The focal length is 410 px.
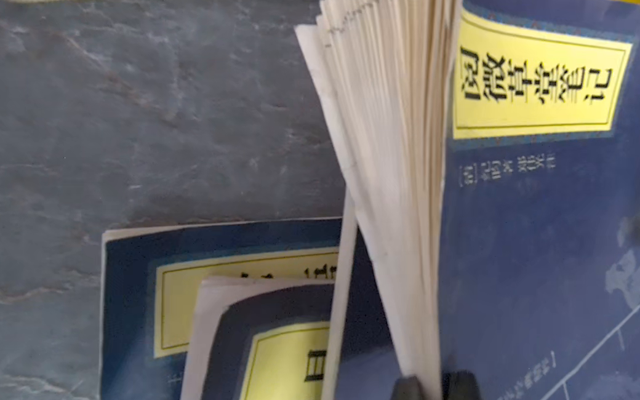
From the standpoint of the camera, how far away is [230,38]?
19.3 centimetres

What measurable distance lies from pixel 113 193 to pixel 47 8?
0.071 meters

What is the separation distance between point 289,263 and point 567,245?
109 millimetres

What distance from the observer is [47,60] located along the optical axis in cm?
18.5

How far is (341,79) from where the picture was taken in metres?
0.094

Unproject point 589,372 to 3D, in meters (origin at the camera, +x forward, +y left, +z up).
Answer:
(0.155, -0.111, -0.067)

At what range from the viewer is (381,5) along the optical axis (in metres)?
0.087

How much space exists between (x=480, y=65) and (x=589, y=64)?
0.049 m

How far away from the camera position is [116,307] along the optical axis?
0.156 metres

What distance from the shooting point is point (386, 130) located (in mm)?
91

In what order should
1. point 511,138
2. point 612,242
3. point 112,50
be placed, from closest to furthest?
point 511,138 → point 612,242 → point 112,50

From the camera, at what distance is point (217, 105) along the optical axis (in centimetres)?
19.1

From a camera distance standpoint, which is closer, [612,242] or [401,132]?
[401,132]

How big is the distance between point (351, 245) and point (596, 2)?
11.5 centimetres

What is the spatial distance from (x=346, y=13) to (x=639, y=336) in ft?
0.647

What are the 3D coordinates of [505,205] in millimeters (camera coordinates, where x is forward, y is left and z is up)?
(120, -57, -2)

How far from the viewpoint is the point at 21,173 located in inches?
7.15

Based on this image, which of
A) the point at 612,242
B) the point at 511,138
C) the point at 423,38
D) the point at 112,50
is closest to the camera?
the point at 423,38

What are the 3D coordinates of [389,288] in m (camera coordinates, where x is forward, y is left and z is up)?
(0.092, -0.016, -0.018)

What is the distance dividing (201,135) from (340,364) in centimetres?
10.4

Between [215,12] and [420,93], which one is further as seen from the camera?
[215,12]

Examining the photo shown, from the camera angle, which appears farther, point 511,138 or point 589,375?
point 589,375

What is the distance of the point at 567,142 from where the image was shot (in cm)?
12.7
